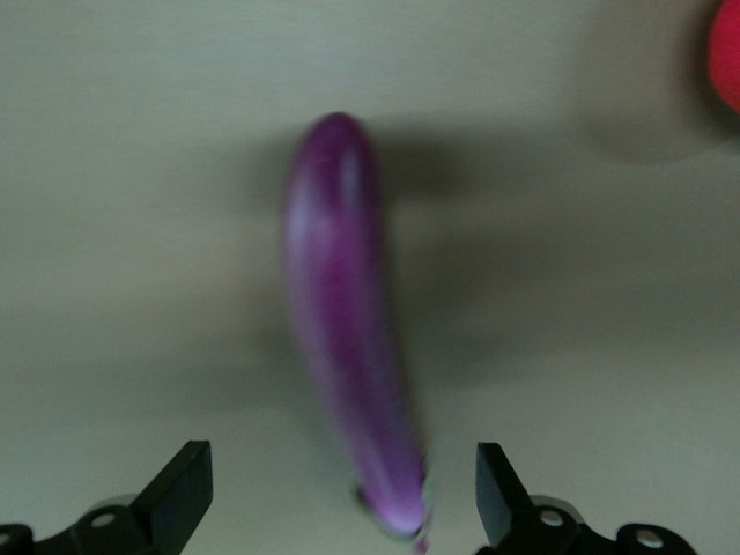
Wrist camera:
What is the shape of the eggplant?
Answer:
It is long, slender and slightly curved, with a rounded end.
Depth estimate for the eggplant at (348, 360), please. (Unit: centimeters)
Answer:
About 19.9 cm
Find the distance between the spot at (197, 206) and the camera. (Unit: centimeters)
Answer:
About 19.2 cm
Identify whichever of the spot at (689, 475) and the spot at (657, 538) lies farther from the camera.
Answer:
The spot at (689, 475)
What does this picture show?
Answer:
A long purple eggplant lies on a pale surface in front of two black gripper fingers, with part of a red object at the upper right edge.
